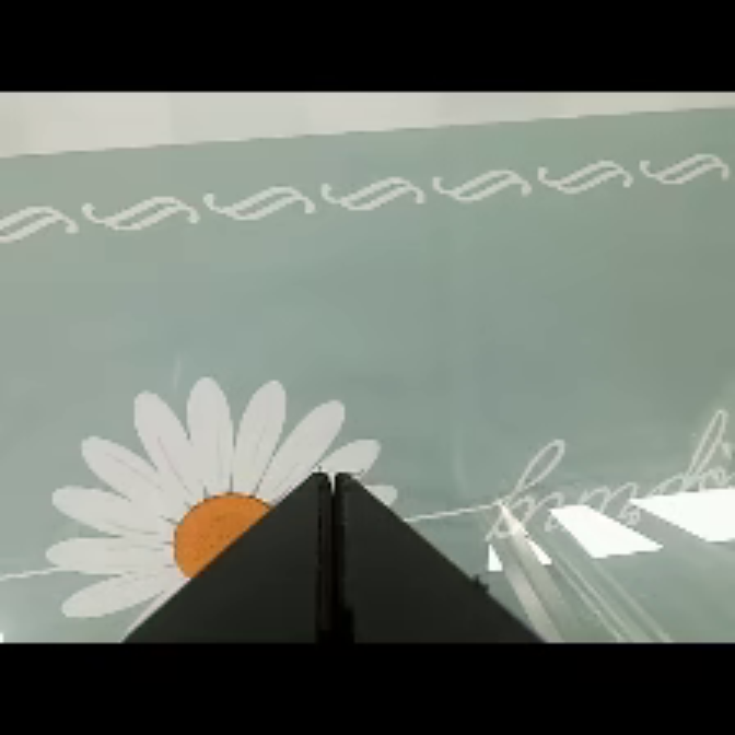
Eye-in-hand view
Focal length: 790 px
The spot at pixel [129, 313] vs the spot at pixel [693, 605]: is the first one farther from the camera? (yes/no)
No.
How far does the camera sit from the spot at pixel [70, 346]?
0.239 metres.
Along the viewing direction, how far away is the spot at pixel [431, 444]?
0.274 metres.
